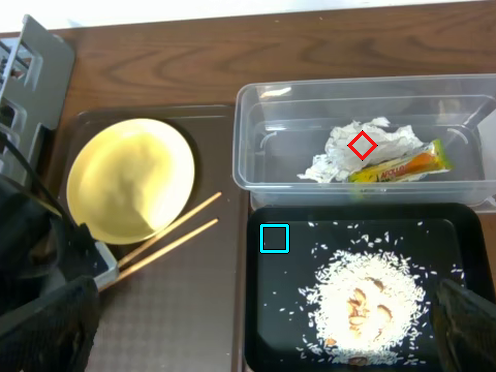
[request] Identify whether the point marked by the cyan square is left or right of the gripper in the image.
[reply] right
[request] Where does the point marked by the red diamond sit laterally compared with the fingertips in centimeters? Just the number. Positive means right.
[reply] +13.1
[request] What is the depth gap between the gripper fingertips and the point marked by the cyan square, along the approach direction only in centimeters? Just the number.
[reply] 29.5
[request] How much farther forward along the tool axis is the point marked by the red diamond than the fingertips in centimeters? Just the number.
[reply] 35.1
